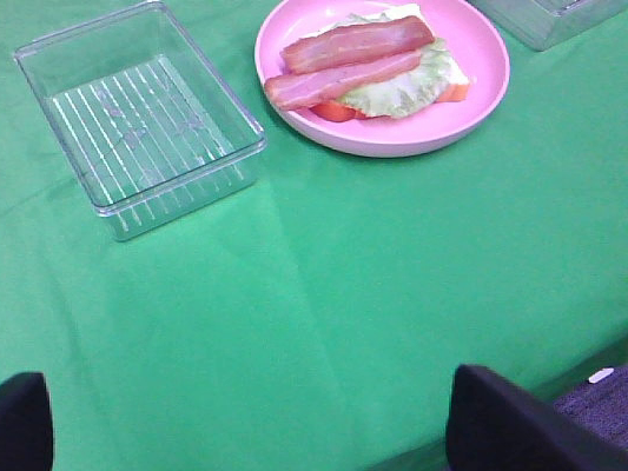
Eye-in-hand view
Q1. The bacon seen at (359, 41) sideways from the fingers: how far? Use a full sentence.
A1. With respect to the gripper tips, the lateral displacement of the bacon seen at (359, 41) is 4 in to the right.

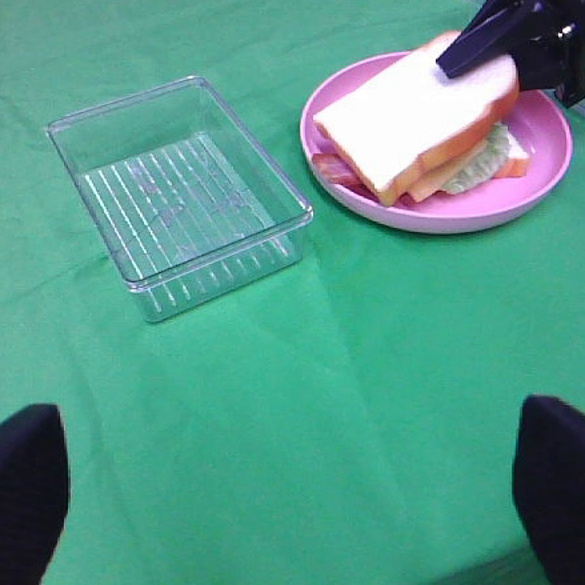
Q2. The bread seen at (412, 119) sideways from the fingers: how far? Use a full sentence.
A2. With respect to the gripper tips, the lateral displacement of the bread seen at (412, 119) is 4 in to the right.

